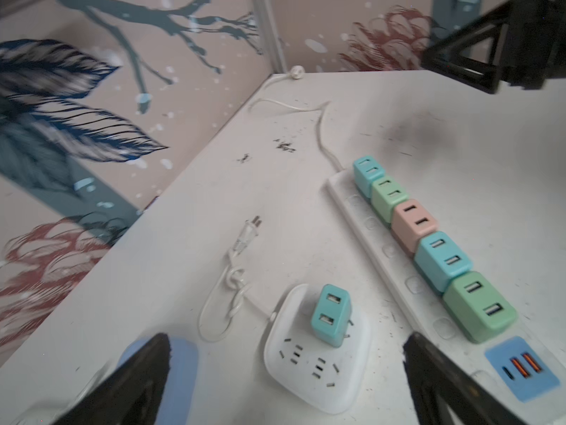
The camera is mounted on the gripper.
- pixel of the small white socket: (x=315, y=383)
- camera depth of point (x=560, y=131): 33 centimetres
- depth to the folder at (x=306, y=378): can't see any folder
